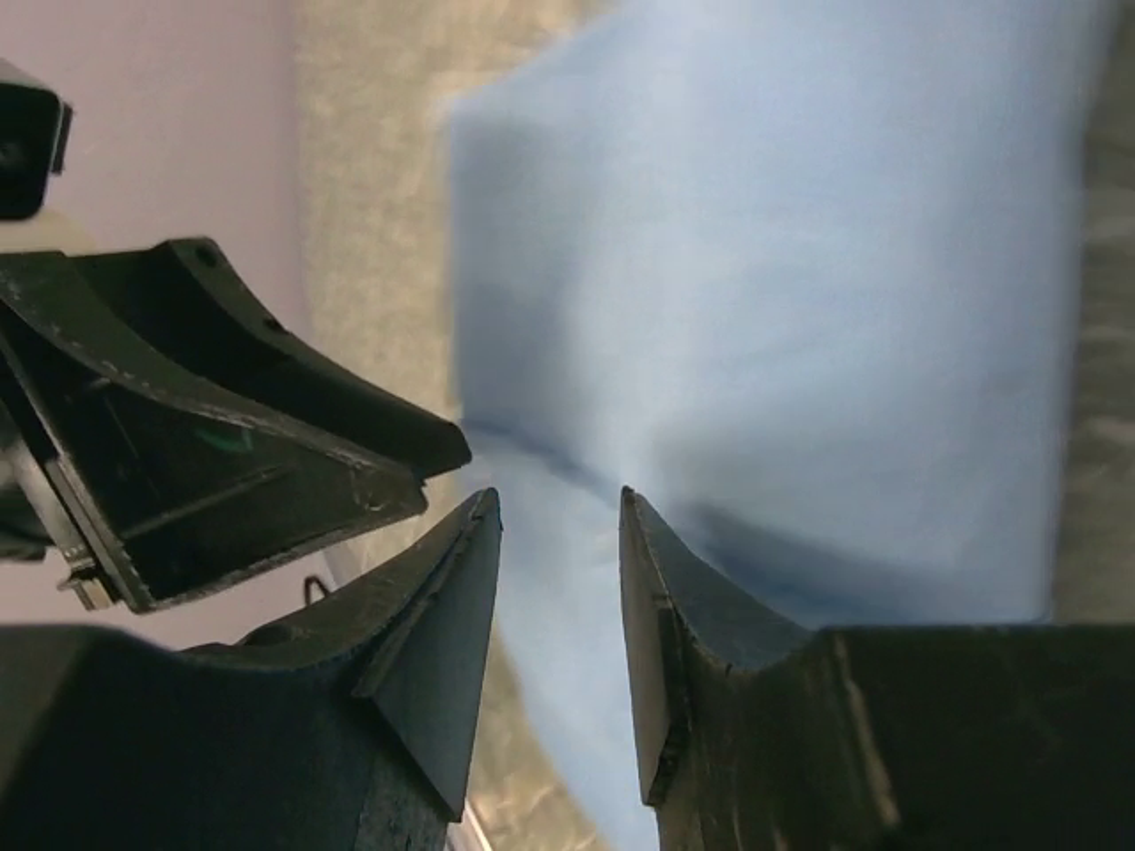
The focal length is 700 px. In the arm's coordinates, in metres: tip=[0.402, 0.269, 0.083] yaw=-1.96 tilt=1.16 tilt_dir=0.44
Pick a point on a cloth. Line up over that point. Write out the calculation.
Cloth: at (798, 265)
Going straight down, the gripper lands at: (794, 464)
Offset right in the image ≈ 0.002 m
Offset up in the image ≈ 0.051 m
Image right, in the arm's axes = (cos(yaw), sin(yaw)) = (cos(-1.96), sin(-1.96)) = (-0.379, -0.925)
Image up, in the arm's axes = (-sin(yaw), cos(yaw)) = (0.925, -0.379)
Move = offset right × image right + offset up × image up = 0.002 × (-0.379, -0.925) + 0.051 × (0.925, -0.379) = (0.046, -0.021) m
Target = tip + move = (0.402, 0.269) + (0.046, -0.021) = (0.448, 0.248) m
Length of the move = √(0.046² + (-0.021)²) = 0.051 m
Lined up already (within 0.02 m)? 0.051 ≥ 0.02, so no
